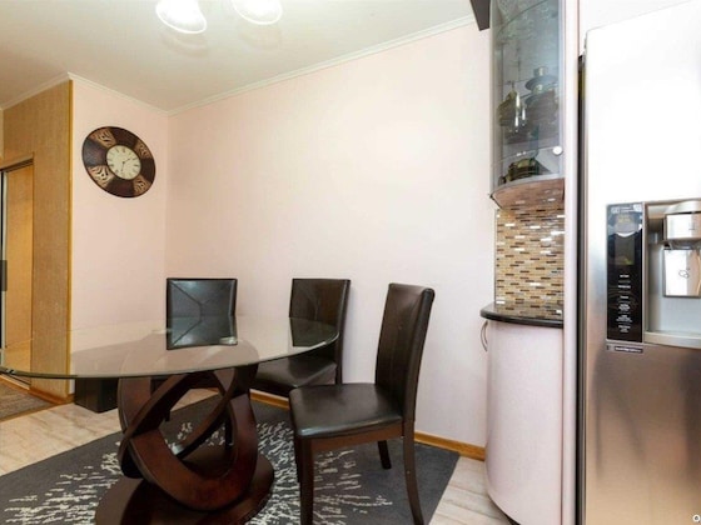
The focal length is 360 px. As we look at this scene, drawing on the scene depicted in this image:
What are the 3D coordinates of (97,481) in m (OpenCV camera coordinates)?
(-1.23, 1.07, 1.76)

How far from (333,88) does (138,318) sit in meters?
2.58

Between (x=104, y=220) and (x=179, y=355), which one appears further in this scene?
(x=104, y=220)

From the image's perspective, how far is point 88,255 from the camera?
291 centimetres

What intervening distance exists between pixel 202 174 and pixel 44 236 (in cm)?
133

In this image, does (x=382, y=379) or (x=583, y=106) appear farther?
(x=382, y=379)

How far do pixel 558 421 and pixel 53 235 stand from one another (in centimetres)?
360

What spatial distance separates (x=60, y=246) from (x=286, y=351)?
8.14 ft

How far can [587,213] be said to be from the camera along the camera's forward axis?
1023mm

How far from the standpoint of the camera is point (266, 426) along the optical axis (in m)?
2.36

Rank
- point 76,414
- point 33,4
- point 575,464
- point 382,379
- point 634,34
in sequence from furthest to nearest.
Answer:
point 76,414, point 33,4, point 382,379, point 575,464, point 634,34

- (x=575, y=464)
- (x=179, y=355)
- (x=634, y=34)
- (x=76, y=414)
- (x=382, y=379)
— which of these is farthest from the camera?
(x=76, y=414)

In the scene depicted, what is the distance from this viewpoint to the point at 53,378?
3.56 ft

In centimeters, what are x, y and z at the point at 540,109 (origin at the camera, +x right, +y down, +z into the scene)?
(79, -63, 145)

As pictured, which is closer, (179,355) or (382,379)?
(179,355)

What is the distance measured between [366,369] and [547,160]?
1623 mm

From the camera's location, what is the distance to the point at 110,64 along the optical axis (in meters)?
2.62

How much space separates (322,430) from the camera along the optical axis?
4.25 ft

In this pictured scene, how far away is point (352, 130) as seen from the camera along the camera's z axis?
8.00ft

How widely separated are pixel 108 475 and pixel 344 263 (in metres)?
1.72

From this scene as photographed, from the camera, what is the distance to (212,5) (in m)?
1.99

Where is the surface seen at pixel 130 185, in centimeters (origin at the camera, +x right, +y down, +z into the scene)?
(-193, -68, 318)

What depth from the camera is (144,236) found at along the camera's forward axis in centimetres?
330
